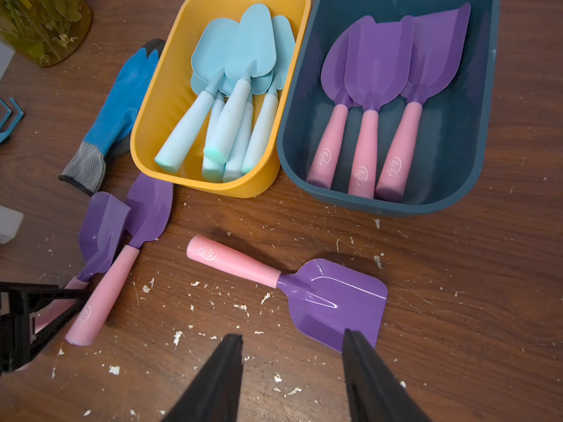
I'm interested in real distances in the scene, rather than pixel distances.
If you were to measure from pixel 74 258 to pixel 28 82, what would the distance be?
1.261 feet

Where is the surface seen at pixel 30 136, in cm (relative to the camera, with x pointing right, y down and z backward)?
(-44.0, -12.1, -42.0)

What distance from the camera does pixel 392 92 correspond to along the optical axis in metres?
0.258

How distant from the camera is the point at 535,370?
19.2 centimetres

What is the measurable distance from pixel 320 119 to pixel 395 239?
15.3cm

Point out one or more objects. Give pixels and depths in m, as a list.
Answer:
- yellow plastic tub (162,109): 0.286 m
- dark teal plastic tub (465,146): 0.205 m
- brown wood-grain bench (484,292): 0.214 m

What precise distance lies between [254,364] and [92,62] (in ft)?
1.802

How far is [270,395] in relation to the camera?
0.753 ft

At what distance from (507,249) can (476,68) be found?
0.521 feet

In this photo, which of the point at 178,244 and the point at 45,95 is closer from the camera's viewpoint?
the point at 178,244

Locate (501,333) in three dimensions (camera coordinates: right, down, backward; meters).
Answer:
(0.192, 0.100, -0.203)

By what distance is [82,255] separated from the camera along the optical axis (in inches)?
12.62

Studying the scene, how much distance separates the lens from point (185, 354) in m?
0.258

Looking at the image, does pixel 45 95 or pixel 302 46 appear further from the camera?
pixel 45 95

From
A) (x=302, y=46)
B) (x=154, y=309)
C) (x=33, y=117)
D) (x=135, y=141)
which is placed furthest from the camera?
(x=33, y=117)

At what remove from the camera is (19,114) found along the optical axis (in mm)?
433

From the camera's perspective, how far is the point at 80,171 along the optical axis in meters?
0.351

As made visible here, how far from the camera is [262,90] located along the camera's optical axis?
0.297m
